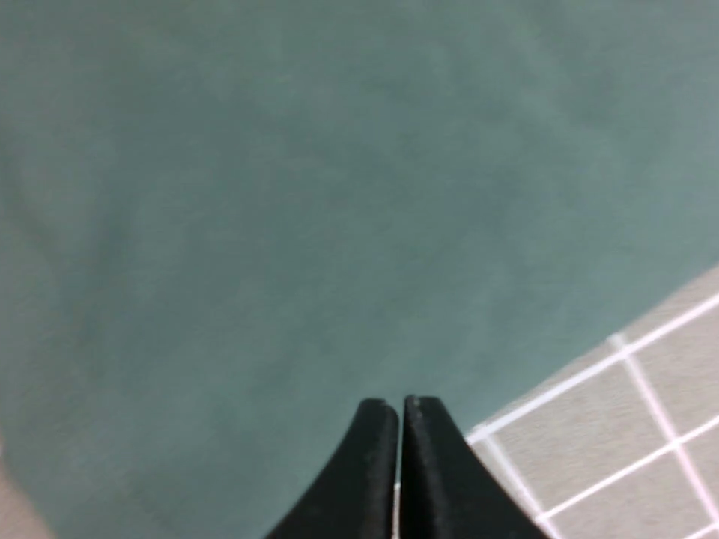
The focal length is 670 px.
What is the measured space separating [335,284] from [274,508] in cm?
7.4

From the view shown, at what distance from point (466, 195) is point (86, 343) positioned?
0.350ft

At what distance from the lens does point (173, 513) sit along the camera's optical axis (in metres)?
0.201

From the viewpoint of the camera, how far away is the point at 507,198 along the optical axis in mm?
173

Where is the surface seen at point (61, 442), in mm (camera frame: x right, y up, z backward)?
(-82, -48, -191)

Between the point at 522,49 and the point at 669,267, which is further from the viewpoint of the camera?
the point at 669,267

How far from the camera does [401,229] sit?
17.5 cm

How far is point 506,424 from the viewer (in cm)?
19.8

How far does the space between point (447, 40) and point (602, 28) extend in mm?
37

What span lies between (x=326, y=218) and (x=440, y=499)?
10.2 cm

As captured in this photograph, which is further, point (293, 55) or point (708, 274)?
point (708, 274)

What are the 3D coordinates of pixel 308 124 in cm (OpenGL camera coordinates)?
(-1.2, 3.5, -16.4)

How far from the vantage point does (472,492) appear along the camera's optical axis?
0.271ft

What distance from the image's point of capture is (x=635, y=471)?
0.207m

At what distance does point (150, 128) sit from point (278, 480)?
4.16 inches

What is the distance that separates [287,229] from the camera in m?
0.173

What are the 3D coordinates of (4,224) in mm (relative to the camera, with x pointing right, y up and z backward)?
(-86, 11, -169)

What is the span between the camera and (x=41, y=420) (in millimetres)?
188

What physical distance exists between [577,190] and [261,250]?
0.273 feet

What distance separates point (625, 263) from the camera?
182 mm

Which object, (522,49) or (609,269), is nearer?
(522,49)
